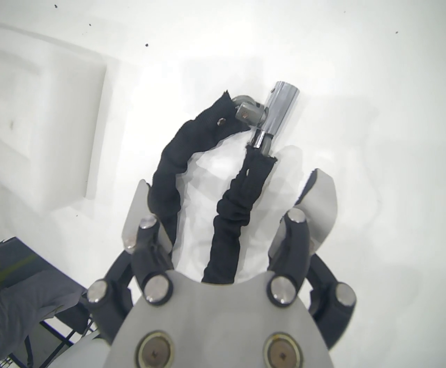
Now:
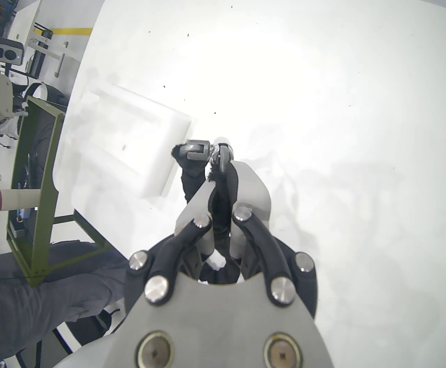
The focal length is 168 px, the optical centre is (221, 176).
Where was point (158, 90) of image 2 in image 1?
[44, 11]
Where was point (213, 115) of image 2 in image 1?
[145, 49]
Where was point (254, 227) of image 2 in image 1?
moved
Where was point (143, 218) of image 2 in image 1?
[72, 229]
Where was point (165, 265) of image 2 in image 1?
on the gripper
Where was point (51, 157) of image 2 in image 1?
out of view
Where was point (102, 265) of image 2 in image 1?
hidden
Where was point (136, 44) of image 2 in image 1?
out of view
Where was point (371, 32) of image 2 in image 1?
out of view
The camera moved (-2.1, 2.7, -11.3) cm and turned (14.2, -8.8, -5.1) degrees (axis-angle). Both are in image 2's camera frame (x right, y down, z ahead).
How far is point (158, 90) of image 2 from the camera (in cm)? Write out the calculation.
Same point in image 1: (44, 11)
Lens distortion: too large to triangulate
Depth by eye: about 32.7 cm
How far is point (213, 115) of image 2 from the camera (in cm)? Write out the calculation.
Same point in image 1: (145, 49)
Lens distortion: too large to triangulate
Depth by eye: about 28.1 cm
